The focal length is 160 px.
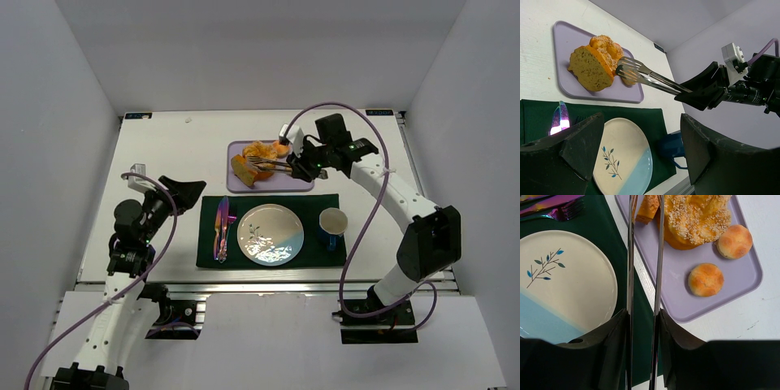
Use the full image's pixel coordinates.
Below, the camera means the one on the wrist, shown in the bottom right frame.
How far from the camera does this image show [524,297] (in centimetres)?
28.2

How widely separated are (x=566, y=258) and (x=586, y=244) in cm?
4.4

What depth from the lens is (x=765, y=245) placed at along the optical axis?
1.117ft

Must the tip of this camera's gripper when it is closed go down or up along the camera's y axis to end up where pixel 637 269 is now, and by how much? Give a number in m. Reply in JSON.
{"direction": "up", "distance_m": 0.066}

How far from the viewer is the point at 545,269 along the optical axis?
283 millimetres

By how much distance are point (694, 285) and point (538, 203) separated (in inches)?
12.22

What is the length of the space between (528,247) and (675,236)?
0.256 metres

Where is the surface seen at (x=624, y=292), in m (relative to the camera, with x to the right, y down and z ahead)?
(-0.049, -0.003, 0.304)

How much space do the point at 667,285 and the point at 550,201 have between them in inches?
10.13

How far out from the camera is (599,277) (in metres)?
0.294

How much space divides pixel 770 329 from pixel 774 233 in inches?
8.41

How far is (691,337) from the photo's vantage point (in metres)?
0.083

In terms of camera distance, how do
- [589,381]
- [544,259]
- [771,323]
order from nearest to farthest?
[589,381], [544,259], [771,323]

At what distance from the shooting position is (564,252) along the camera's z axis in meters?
0.284

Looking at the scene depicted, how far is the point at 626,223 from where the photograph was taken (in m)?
0.305

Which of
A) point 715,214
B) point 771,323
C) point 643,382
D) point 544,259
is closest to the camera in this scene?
point 715,214

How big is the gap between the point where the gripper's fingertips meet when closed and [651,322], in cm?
16.6

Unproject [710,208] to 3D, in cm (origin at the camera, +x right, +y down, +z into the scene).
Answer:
(9.4, -13.5, 24.7)

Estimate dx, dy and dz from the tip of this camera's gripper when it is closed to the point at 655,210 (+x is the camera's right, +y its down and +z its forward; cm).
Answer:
(1.4, -14.4, 8.6)

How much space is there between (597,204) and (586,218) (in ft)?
0.104

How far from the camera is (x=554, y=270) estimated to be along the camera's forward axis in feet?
0.935

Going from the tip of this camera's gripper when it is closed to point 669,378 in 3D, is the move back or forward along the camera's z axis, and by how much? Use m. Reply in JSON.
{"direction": "back", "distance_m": 0.070}

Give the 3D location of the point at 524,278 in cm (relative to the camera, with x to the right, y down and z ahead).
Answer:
(-22.3, -2.9, 28.0)

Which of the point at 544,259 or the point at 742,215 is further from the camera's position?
the point at 742,215

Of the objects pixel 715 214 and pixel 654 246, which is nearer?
pixel 715 214

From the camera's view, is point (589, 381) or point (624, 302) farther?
point (624, 302)

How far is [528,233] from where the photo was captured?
280 mm
